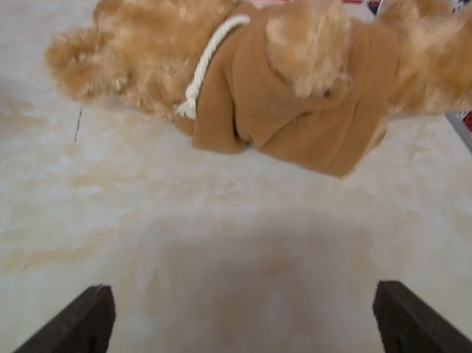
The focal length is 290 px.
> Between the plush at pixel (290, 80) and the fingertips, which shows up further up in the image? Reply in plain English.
In the image, the plush at pixel (290, 80) appears further up.
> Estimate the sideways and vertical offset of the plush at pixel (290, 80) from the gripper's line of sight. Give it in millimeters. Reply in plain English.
The move is 21 mm to the right and 56 mm up.
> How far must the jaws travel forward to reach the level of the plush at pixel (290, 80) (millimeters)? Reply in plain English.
Something like 60 mm.
